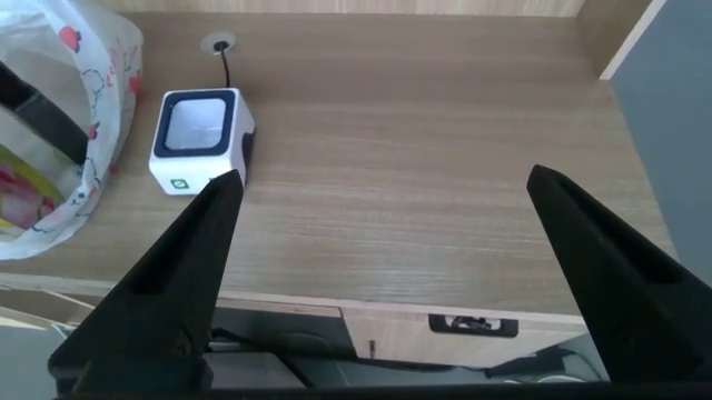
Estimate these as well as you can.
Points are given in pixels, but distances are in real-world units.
The estimated distance from point column 470, row 106 to point column 539, row 280 is 25.8 cm.
From the viewpoint of this photo, point column 470, row 106 is 52.1 cm away.
With point column 332, row 129 set to zero depth, point column 30, row 312 sits at 38.3 cm.
Comparing how far point column 451, row 109 and point column 539, row 280 are from the camera, the farther is point column 451, row 109.
The distance between the camera and point column 21, row 370 comes out to 97.4 cm.
The camera sees point column 510, row 151 at a depth of 48.0 cm.
